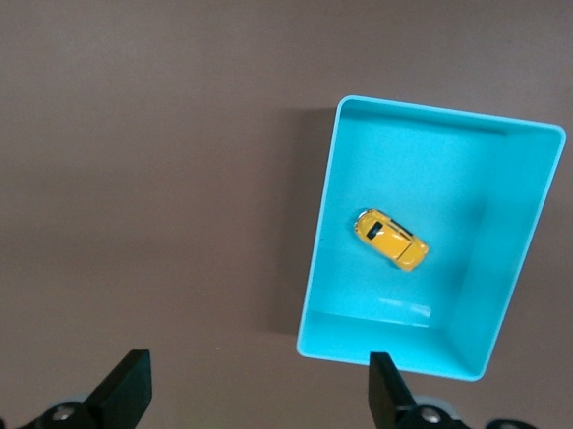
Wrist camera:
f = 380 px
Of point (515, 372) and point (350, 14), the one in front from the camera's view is point (350, 14).
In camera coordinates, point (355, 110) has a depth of 48.8 centimetres.
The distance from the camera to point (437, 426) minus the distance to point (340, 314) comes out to -46.6 centimetres.
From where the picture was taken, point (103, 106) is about 50.7 centimetres away.
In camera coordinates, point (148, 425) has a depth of 64.3 centimetres.
